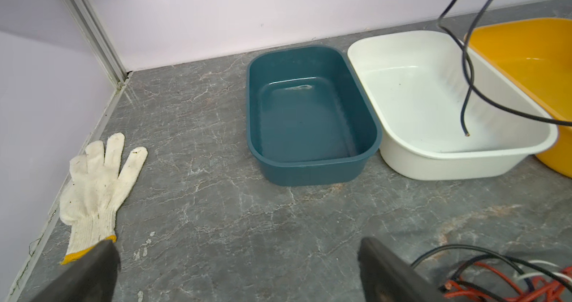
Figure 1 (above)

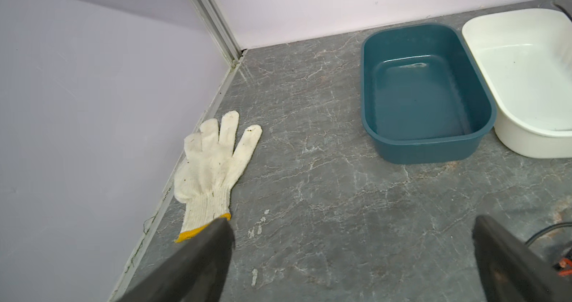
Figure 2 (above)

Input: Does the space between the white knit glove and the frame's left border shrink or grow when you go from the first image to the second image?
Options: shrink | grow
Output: grow
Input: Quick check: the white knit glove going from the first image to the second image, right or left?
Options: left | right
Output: right
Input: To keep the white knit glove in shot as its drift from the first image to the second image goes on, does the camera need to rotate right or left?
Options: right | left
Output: right
